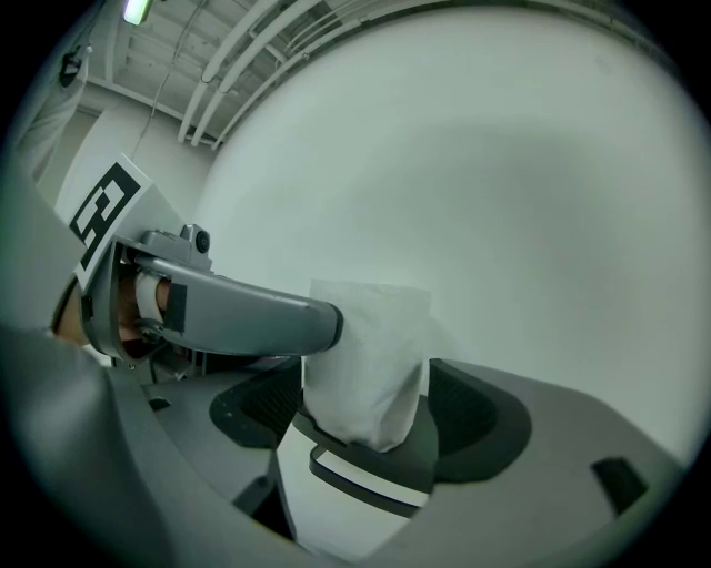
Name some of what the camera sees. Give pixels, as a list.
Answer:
- black band (346, 484)

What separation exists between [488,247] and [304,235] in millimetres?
269

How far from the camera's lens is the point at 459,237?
16.3cm

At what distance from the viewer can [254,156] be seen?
0.53 metres

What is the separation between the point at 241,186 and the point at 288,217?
0.44 metres

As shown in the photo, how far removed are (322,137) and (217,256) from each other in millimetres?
575

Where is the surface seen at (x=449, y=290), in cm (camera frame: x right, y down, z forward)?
(9.6, 1.3, 16.2)

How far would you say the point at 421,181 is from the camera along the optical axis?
0.628 feet

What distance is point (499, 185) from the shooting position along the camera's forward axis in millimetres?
143

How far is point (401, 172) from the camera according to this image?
0.21 meters

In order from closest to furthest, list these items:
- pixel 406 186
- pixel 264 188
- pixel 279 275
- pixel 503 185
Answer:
pixel 503 185, pixel 406 186, pixel 279 275, pixel 264 188

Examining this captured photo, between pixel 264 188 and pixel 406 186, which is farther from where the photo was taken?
pixel 264 188

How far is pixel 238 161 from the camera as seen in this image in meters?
0.66

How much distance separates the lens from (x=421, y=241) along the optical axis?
18.3cm

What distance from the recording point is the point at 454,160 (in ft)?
0.56

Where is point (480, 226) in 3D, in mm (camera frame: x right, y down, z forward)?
(132, -55, 152)

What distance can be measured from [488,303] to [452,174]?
0.514ft

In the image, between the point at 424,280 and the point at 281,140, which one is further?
the point at 281,140
